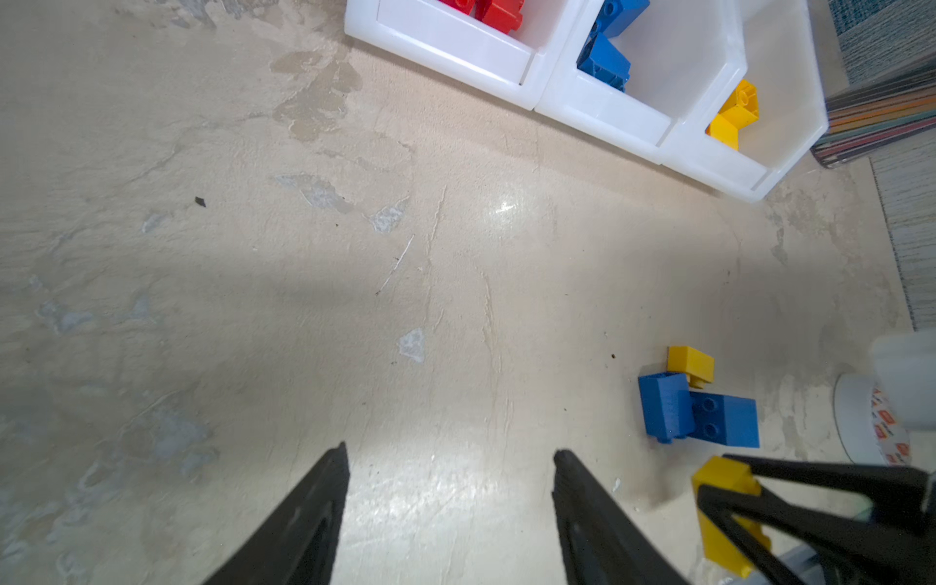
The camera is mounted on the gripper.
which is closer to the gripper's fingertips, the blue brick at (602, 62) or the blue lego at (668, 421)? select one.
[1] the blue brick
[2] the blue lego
[2] the blue lego
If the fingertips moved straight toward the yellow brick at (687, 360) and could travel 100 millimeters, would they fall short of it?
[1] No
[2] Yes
[2] Yes
